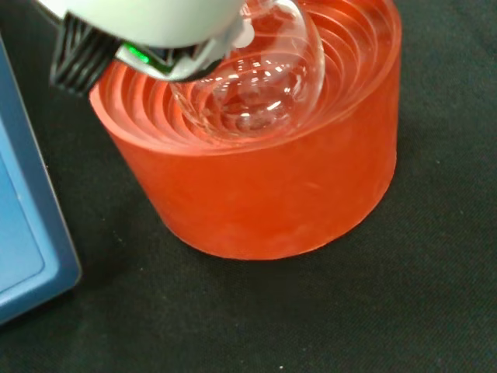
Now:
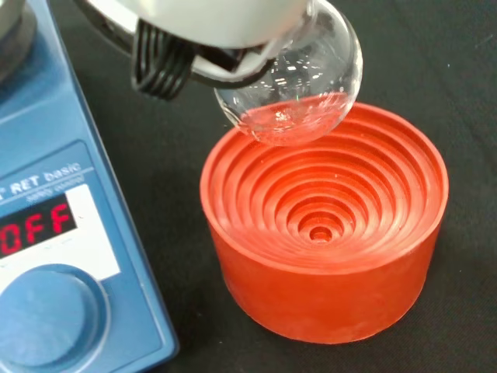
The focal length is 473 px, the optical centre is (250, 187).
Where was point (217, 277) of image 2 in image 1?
[145, 198]
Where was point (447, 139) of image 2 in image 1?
[429, 18]
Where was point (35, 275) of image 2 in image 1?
out of view
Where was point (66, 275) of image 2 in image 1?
out of view
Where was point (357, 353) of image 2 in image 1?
[304, 268]
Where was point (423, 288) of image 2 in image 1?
[390, 187]
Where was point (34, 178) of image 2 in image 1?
out of view
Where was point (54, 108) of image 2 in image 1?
out of view
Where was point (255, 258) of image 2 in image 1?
[142, 145]
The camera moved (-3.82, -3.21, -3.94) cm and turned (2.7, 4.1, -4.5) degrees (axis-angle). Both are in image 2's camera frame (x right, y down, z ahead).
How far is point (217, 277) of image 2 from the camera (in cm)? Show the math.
Same point in image 1: (145, 198)
Lens distortion: small
Corrected for the turn = (145, 198) rotated by (-2.7, -4.1, 4.5) degrees = (107, 211)
Disparity in x = 107 − 217 = -110 px
Pixels from centre = 107 − 250 = -143 px
Depth = (focal length × move right − pixels from centre × move ahead) ÷ disparity = (473 × (-3.82) − (-143) × (-3.94)) ÷ (-110) = (-1806.86 − 563.42) ÷ (-110) = -2370.28 ÷ (-110) = 21.5 cm
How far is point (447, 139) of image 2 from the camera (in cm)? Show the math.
Same point in image 1: (429, 18)
Lens distortion: small
Corrected for the turn = (429, 18) rotated by (-2.7, -4.1, 4.5) degrees = (400, 59)
Disparity in y = 59 − 139 = -80 px
Pixels from centre = 59 − 187 = -128 px
Depth = (focal length × move down − pixels from centre × move ahead) ÷ disparity = (473 × (-3.21) − (-128) × (-3.94)) ÷ (-80) = (-1518.33 − 504.32) ÷ (-80) = -2022.65 ÷ (-80) = 25.3 cm
